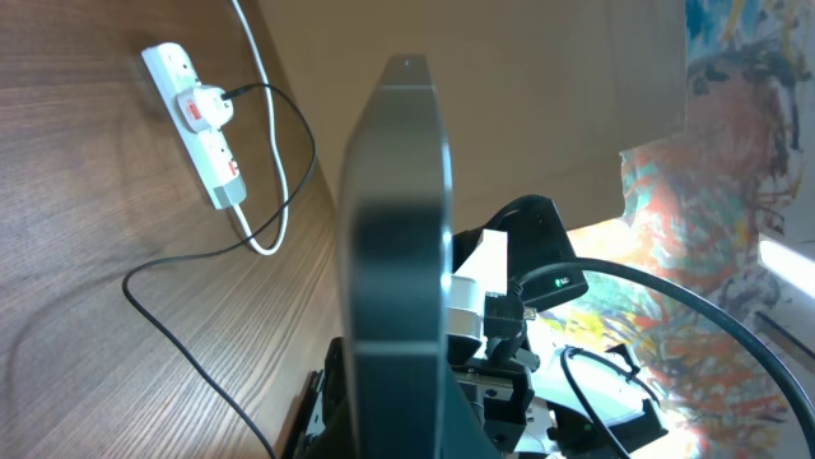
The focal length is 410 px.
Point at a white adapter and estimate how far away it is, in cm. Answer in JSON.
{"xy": [199, 121], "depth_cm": 47.7}
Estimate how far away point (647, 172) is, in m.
2.627
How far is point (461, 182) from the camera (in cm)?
94.7
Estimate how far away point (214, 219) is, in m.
0.528
